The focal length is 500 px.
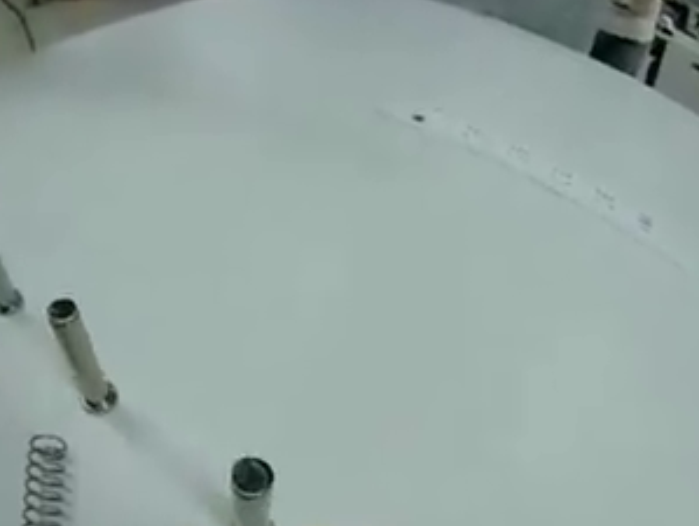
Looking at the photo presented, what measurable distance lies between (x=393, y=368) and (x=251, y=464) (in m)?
0.108

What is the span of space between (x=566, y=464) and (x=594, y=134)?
1.399ft

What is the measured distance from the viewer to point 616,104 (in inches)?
24.83

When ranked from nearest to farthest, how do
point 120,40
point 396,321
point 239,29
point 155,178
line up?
point 396,321
point 155,178
point 120,40
point 239,29

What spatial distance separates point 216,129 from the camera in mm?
375

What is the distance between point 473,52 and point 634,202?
358mm

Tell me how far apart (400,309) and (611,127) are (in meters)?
0.464

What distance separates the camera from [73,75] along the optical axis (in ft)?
1.494

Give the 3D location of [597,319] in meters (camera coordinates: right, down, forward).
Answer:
(0.151, 0.028, 0.272)

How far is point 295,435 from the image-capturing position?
0.621ft

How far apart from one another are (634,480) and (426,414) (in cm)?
11.4

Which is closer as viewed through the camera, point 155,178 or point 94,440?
point 94,440

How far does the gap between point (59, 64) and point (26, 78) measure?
0.046m

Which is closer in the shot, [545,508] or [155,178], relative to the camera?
[545,508]

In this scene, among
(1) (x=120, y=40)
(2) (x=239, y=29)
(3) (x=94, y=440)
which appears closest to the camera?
(3) (x=94, y=440)

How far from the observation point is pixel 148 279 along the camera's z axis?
24.2cm

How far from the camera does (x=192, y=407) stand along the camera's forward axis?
0.626ft

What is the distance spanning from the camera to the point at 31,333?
0.668 feet

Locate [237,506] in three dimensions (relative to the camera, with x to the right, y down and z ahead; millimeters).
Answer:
(-31, 71, 130)

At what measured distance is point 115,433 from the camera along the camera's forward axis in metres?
0.175

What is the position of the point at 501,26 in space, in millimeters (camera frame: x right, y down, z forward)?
(315, -456, 858)

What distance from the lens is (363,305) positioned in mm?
250

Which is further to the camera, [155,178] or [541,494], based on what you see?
[155,178]
